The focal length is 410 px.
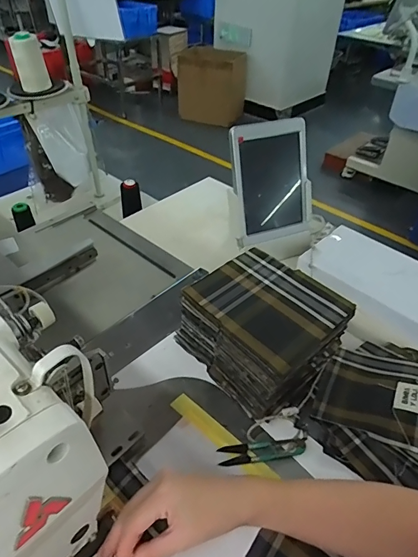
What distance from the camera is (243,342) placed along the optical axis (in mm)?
463

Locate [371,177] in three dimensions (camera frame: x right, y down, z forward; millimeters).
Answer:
(1079, -673, 2702)

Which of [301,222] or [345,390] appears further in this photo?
[301,222]

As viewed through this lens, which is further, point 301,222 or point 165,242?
point 165,242

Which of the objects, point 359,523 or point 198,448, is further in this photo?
point 198,448

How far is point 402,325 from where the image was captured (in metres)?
0.65

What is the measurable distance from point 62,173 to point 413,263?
2.647ft

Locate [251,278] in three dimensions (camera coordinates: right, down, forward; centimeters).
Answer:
(5.6, 0.0, 54.0)

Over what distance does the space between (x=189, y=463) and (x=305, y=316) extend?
0.22 metres

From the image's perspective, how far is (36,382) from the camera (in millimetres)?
257

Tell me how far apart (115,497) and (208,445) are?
11.8cm

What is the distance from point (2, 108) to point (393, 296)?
84.8cm

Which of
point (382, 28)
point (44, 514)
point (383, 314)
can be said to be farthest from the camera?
point (382, 28)

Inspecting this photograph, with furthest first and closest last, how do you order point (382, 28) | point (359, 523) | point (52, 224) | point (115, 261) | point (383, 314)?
point (382, 28), point (52, 224), point (115, 261), point (383, 314), point (359, 523)

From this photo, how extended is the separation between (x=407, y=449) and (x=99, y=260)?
1.825 feet

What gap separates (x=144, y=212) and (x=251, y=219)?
0.834 feet

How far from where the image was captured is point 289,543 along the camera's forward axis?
41.6 centimetres

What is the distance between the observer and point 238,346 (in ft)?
1.54

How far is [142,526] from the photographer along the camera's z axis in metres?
0.35

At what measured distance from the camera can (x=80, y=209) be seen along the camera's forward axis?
869 millimetres

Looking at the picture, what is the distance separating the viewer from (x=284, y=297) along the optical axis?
1.703ft

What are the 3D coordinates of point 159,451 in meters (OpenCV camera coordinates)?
(-0.059, 0.207, 0.486)

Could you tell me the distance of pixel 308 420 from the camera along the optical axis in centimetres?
52.9
